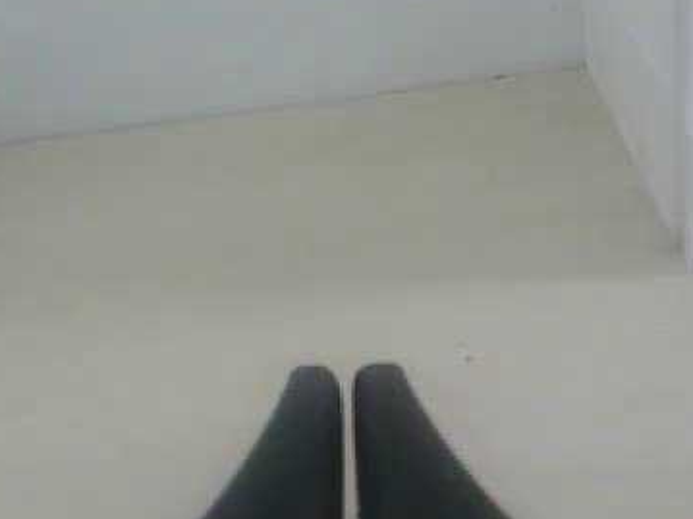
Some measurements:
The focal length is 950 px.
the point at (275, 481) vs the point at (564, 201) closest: the point at (275, 481)
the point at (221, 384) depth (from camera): 44 cm
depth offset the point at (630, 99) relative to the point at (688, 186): 10 cm
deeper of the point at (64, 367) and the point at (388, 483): the point at (64, 367)
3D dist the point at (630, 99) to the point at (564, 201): 7 cm
